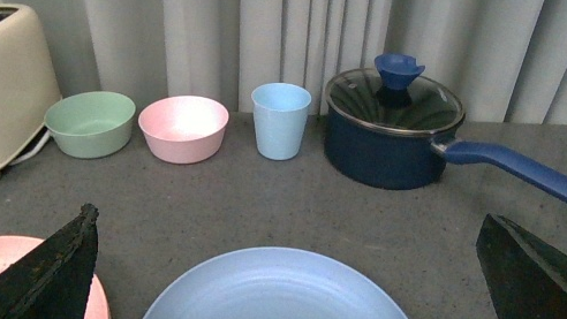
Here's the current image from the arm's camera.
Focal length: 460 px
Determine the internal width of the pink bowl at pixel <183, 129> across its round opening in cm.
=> approx. 11 centimetres
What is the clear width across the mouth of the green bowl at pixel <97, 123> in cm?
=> approx. 11 centimetres
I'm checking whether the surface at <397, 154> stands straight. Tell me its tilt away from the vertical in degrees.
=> approx. 3°
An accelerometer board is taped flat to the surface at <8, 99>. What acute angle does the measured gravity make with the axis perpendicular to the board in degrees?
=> approx. 87°
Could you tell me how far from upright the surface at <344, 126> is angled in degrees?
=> approx. 5°
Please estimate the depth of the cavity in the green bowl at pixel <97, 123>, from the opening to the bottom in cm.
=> approx. 4 centimetres
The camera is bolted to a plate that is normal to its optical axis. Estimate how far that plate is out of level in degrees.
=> approx. 55°
